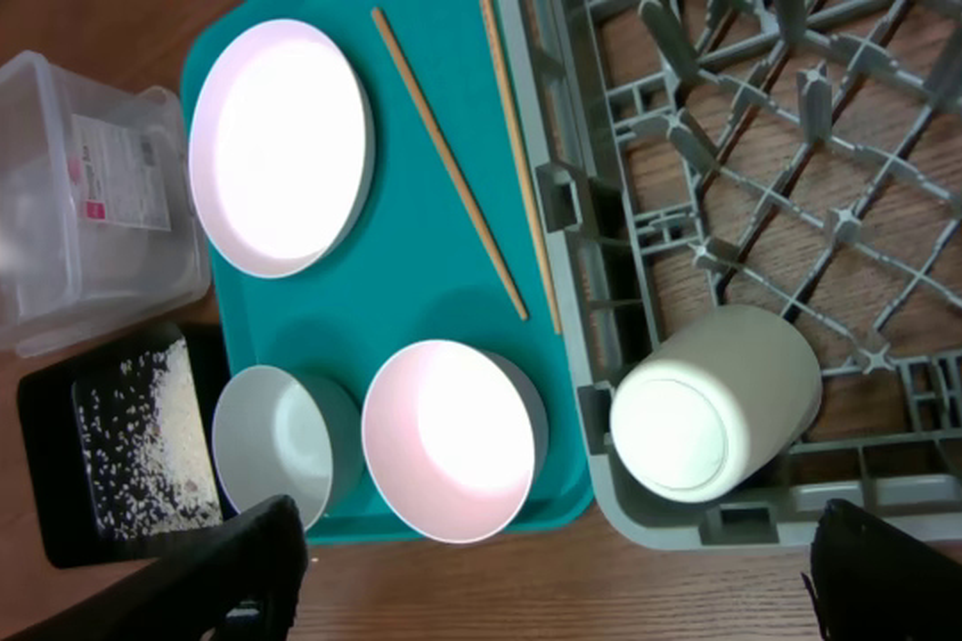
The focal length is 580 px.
The end effector reaches the white plate near (282, 134) with its fingertips after moving 211 millimetres to the left, 17 millimetres up and 383 millimetres forward.
The lateral shift required before the jaws line up with the white cup near (717, 401) is 56 millimetres to the right.
To bring the tool in line with the chopstick near (460, 186), nudge it left.
Along where the gripper points, the separation between its tips and the chopstick near (460, 186) is 303 millimetres.
